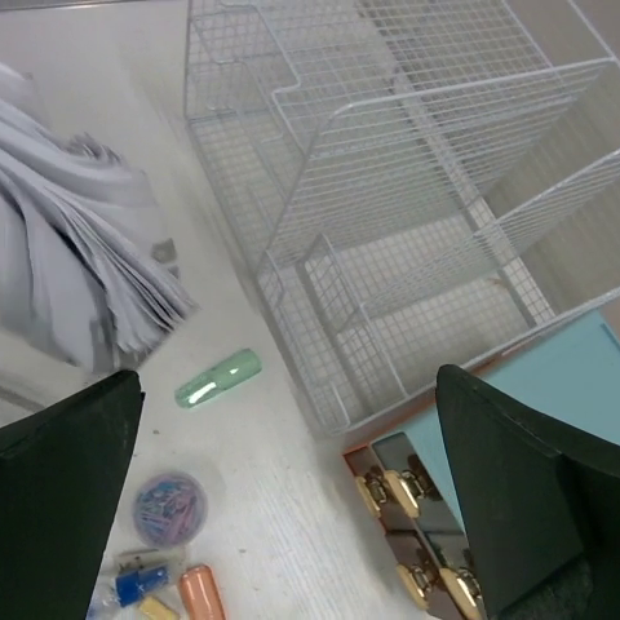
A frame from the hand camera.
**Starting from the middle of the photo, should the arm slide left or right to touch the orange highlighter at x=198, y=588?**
left

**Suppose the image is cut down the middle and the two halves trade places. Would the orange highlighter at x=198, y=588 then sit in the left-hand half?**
no

